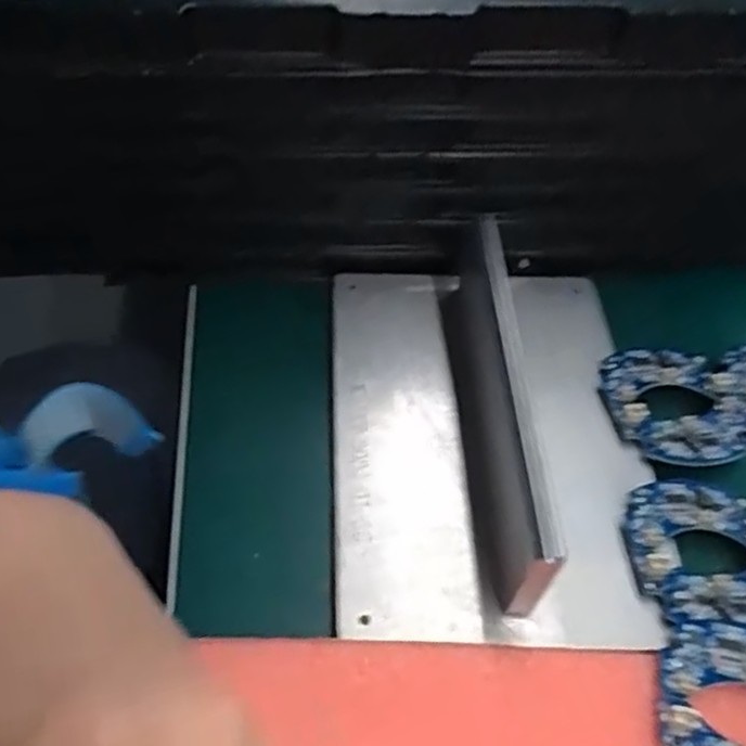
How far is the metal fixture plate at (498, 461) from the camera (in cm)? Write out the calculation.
Edge pixels: (492, 220), (492, 642)
Physical size ≈ 18.8 cm
Size in pixels = 642 − 220 = 422 px
Focal length ≈ 760 px
Depth = focal length × physical size / size in pixels = 760 × 18.8 / 422 = 33.9 cm
